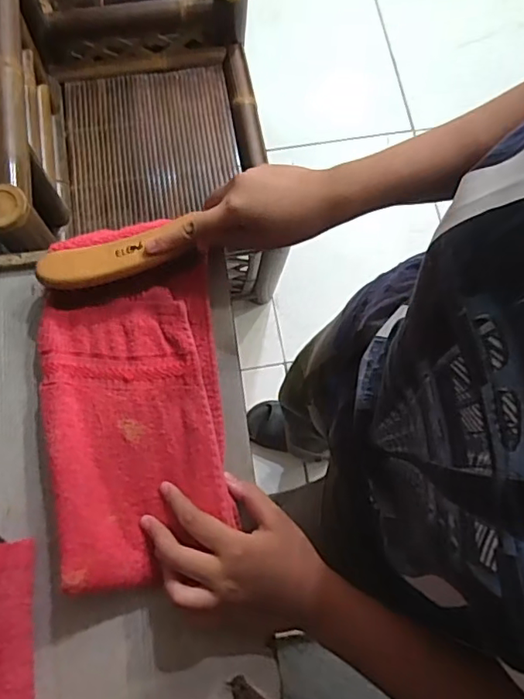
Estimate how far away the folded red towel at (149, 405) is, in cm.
45.7
